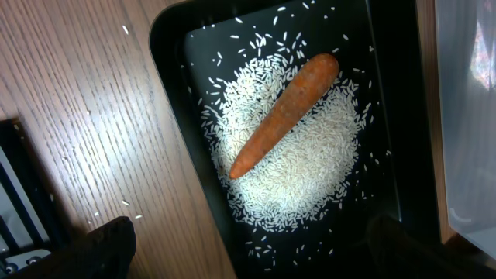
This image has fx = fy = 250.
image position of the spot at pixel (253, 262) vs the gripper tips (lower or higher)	Lower
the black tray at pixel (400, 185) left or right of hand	Right
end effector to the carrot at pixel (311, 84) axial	4.9 in
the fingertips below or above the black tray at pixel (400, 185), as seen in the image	Below
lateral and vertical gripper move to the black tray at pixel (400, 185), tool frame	Right: 6.0 in, down: 3.1 in
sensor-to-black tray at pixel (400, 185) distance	9.9 in
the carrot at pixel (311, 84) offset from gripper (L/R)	Right: 1.9 in
